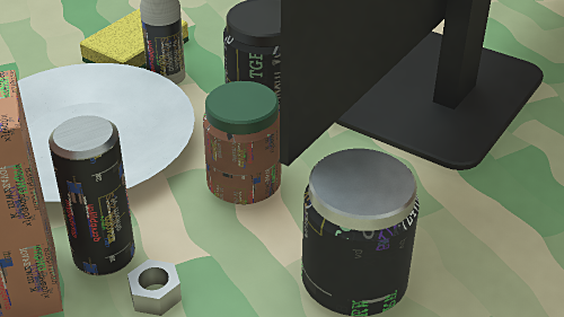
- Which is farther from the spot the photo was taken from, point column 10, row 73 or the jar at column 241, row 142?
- The jar at column 241, row 142
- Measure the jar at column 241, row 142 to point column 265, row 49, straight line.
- 13.3 cm
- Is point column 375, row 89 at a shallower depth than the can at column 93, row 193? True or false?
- False
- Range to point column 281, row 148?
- 61.1 cm
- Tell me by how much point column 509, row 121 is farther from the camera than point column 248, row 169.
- 12.3 cm
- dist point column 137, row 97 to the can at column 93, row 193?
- 26.4 cm
